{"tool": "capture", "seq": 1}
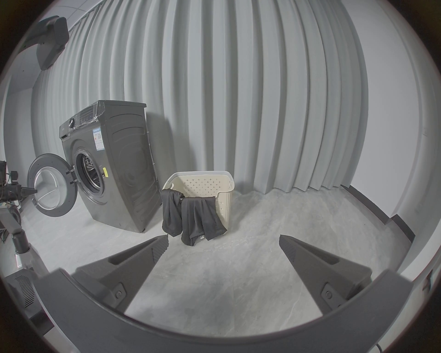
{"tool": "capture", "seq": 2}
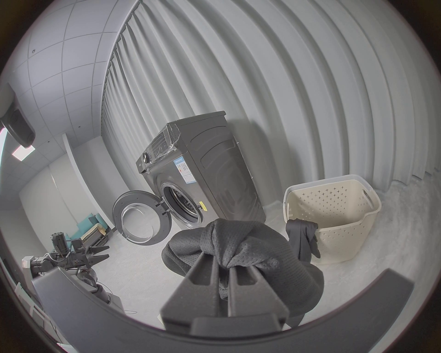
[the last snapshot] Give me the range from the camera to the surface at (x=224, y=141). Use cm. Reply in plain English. Relative to the camera, the surface at (x=224, y=141) sits at a depth of 61.1 cm.
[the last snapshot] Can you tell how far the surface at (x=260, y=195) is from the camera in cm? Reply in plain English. The distance from the camera to the surface at (x=260, y=195) is 94.9 cm.
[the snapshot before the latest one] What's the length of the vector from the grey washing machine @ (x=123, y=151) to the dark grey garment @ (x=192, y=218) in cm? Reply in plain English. Measured in 3D, the distance from the grey washing machine @ (x=123, y=151) to the dark grey garment @ (x=192, y=218) is 53.7 cm.
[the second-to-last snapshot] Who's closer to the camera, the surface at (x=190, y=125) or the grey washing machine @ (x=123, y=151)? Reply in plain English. Looking at the surface at (x=190, y=125) and the grey washing machine @ (x=123, y=151), what sits nearer the lens is the grey washing machine @ (x=123, y=151).
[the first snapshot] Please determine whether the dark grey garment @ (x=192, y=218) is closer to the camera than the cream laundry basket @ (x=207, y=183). yes
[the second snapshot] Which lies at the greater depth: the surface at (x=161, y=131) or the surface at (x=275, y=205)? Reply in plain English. Of the surface at (x=161, y=131) and the surface at (x=275, y=205), the more distant from the viewpoint is the surface at (x=275, y=205).
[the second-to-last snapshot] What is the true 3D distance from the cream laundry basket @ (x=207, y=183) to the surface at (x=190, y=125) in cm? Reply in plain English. The estimated distance from the surface at (x=190, y=125) to the cream laundry basket @ (x=207, y=183) is 50.8 cm.
